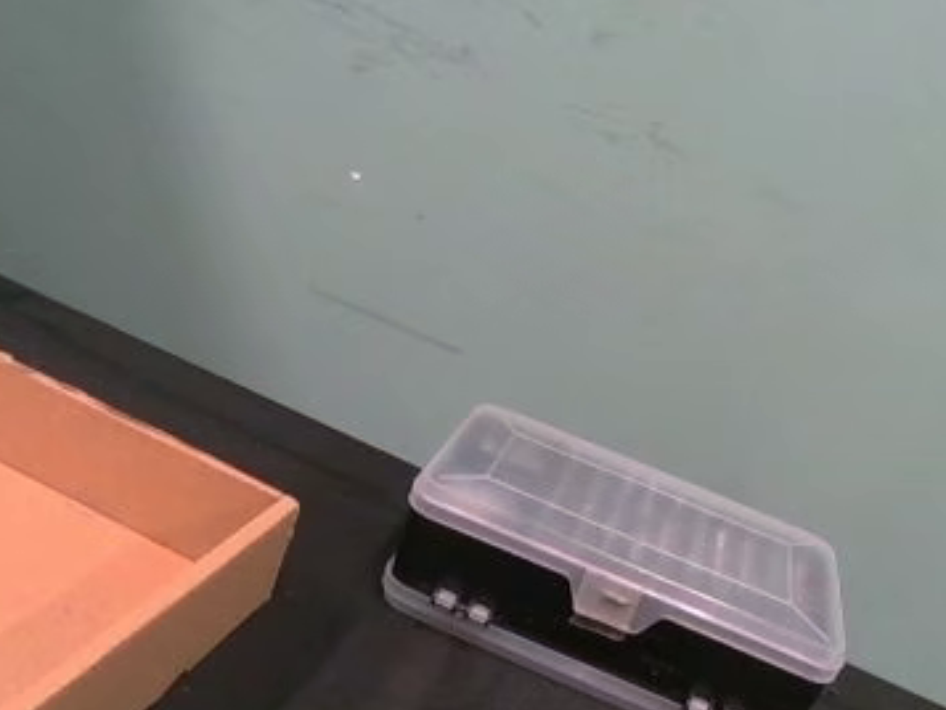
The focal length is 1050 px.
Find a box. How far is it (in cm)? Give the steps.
Position in the image: (666, 600)
Endpoints: (412, 495), (838, 671)
Apparent span = √((838 - 412)² + (671 - 495)²) = 461 px
Real span ≈ 15.2 cm
Distance = focal length · real span / apparent span = 1050 · 15.2 / 461 = 34.6 cm
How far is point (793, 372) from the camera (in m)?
0.661
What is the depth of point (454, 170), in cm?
69.2
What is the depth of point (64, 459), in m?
0.364
